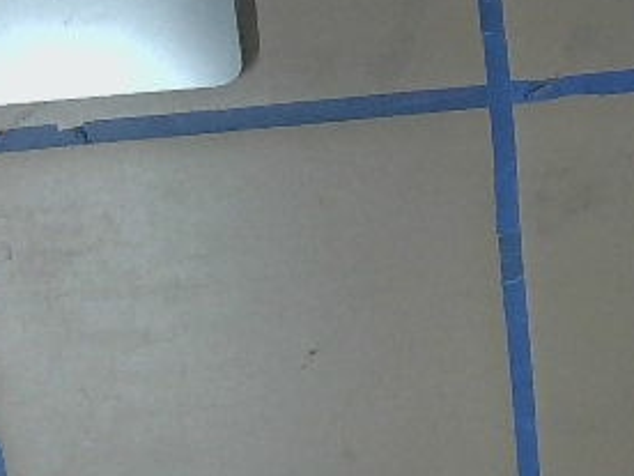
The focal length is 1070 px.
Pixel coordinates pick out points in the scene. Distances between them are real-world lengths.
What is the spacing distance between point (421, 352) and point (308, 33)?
0.152 meters

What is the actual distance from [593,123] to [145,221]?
0.201 metres

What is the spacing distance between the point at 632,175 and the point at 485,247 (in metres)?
0.072

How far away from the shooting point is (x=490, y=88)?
0.449 metres

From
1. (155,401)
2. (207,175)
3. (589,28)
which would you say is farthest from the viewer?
(155,401)

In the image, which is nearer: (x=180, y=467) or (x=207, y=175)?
(x=207, y=175)

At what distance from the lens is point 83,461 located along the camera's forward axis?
52.3cm

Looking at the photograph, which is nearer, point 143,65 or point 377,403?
point 143,65

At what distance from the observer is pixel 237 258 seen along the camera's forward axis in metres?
0.485

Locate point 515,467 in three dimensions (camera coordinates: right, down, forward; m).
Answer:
(0.093, 0.107, 0.500)

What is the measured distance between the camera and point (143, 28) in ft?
1.482

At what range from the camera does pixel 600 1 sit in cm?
43.3

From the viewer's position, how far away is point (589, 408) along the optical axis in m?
0.487

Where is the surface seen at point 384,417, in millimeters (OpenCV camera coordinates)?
(32, 83, 499)

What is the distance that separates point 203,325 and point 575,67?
20.2 centimetres

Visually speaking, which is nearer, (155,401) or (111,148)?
(111,148)

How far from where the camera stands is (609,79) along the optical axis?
44.2cm

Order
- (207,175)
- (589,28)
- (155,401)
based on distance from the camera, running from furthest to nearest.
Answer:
(155,401) > (207,175) > (589,28)

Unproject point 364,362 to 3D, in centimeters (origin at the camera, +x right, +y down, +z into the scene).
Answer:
(2.2, 5.6, 49.3)

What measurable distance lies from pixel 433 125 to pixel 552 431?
0.506 feet

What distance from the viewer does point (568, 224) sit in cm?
46.3

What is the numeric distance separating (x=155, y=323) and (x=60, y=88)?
4.43 inches

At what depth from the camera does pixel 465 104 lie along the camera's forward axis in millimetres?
453
